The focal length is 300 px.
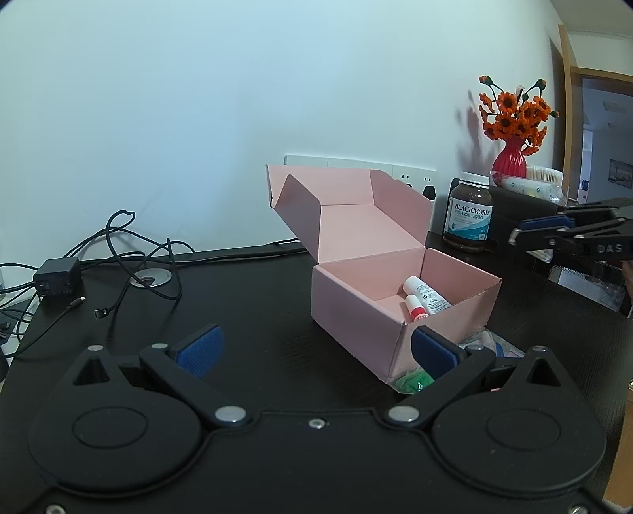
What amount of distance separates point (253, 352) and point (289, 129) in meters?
0.399

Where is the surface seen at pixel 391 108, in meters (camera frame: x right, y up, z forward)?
(0.165, 0.331, 0.585)

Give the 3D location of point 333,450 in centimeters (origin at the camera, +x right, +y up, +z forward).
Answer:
(0.3, -3.9, 5.0)

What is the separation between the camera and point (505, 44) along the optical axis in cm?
72.6

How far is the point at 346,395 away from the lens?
0.200 metres

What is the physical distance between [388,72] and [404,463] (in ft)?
2.267

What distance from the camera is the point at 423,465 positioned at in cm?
4.3

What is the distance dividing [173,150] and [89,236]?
0.196 meters

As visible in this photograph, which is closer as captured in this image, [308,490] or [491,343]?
[308,490]

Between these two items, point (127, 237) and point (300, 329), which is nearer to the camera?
point (300, 329)

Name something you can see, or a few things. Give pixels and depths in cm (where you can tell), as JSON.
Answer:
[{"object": "round cable port", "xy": [150, 278]}, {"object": "brown supplement bottle", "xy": [469, 217], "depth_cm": 54.6}, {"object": "black adapter", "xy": [57, 274]}, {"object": "doorway", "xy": [605, 138]}, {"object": "box", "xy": [395, 300], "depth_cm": 34.2}, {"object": "black desk", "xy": [245, 300], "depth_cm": 32.5}]

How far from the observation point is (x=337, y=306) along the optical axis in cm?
25.1

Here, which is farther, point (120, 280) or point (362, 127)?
point (362, 127)

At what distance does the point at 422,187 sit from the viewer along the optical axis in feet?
2.263

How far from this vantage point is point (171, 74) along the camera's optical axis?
35.7 centimetres

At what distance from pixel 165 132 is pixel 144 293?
0.254 m

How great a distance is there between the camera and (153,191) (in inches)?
16.05

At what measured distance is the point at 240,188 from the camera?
482mm
